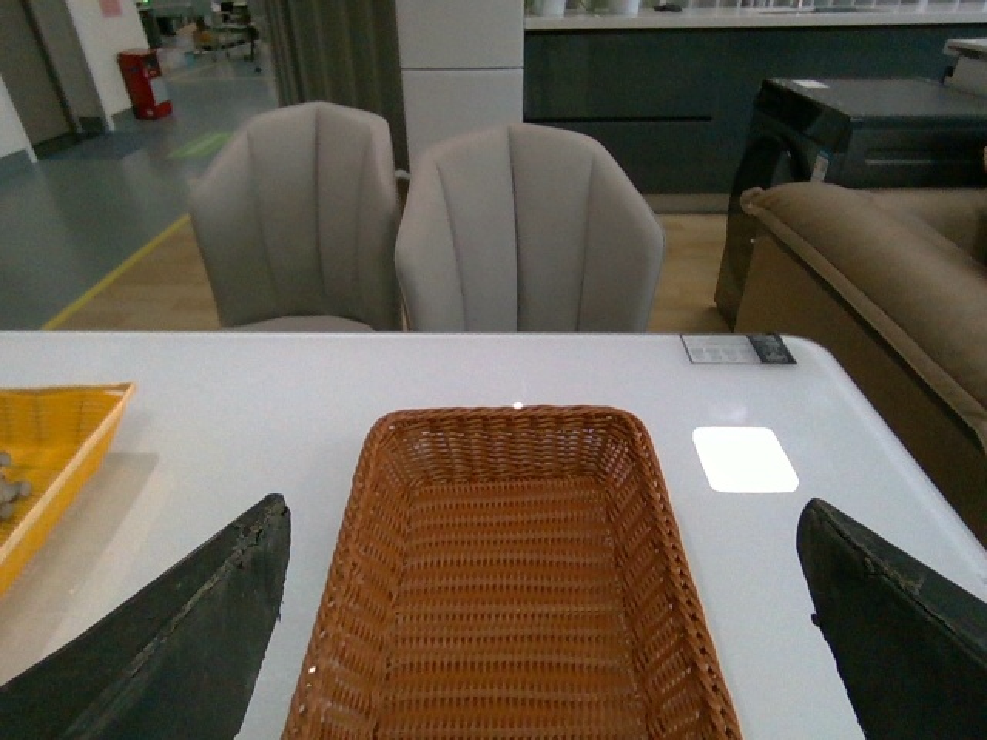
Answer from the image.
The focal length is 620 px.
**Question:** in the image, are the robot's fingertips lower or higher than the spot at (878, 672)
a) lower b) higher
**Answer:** b

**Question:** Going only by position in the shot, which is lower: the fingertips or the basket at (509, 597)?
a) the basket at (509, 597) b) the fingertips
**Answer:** a

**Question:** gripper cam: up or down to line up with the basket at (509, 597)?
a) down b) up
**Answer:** a

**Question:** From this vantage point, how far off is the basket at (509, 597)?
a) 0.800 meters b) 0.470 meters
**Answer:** b

